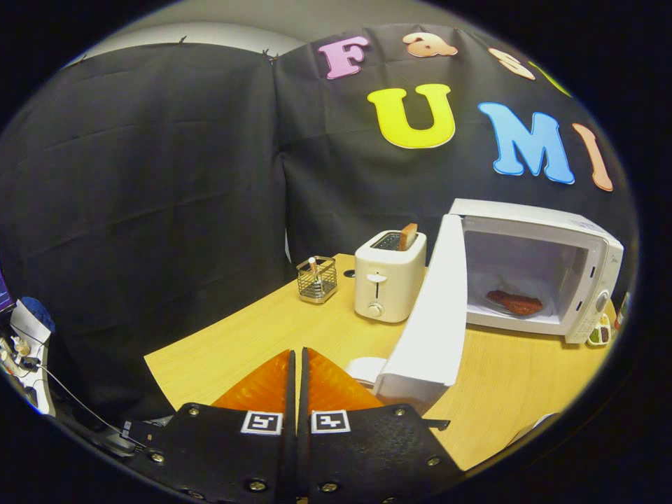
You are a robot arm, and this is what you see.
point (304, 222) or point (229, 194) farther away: point (304, 222)
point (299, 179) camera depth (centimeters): 93.5
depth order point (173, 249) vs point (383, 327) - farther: point (173, 249)
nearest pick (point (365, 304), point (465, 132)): point (365, 304)
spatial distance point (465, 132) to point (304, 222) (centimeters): 78.7
